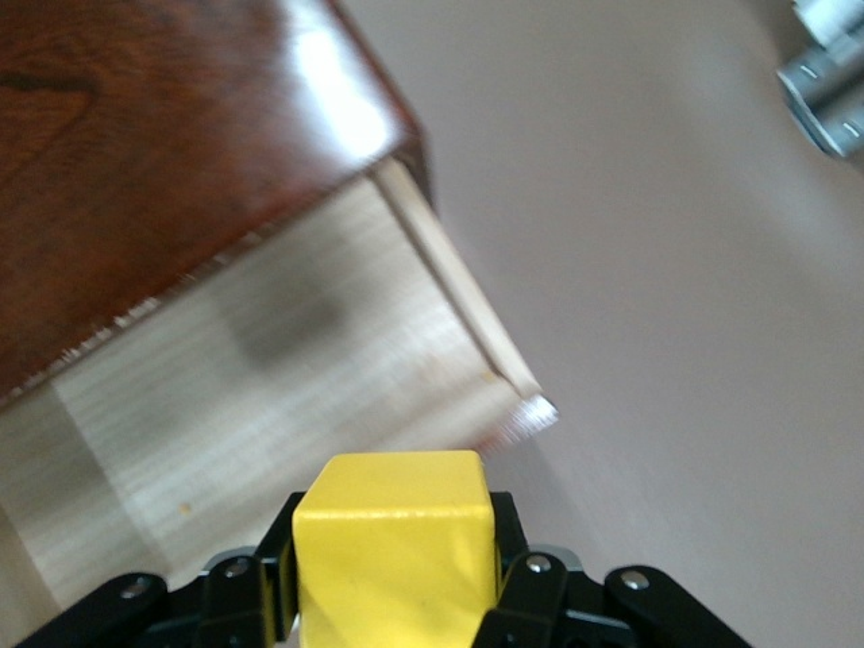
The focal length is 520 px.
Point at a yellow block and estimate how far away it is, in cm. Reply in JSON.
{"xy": [394, 529], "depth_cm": 12.5}
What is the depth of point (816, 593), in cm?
40.8
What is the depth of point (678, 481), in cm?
41.9
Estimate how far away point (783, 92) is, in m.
0.432
